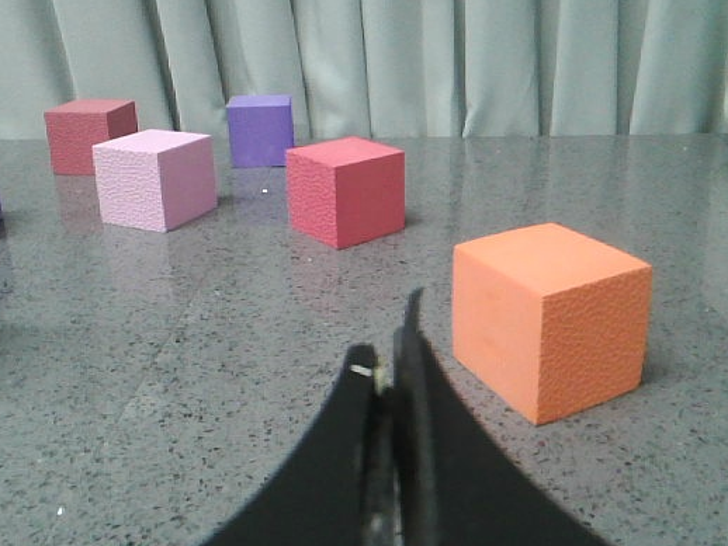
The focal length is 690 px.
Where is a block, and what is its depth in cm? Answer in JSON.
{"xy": [553, 302], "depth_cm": 26.8}
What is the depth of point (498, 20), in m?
0.734
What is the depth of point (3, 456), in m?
0.273
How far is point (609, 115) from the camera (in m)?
0.777
